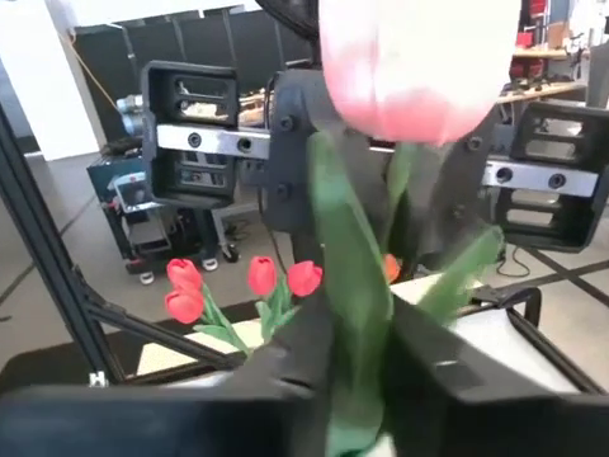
farther one between pixel (x=604, y=311) and pixel (x=550, y=246): pixel (x=604, y=311)
farther object (pixel (x=9, y=33) | pixel (x=473, y=169)): pixel (x=9, y=33)
pixel (x=270, y=314)/pixel (x=103, y=244) closer to camera: pixel (x=270, y=314)
camera range to pixel (x=232, y=304): 2.4 m
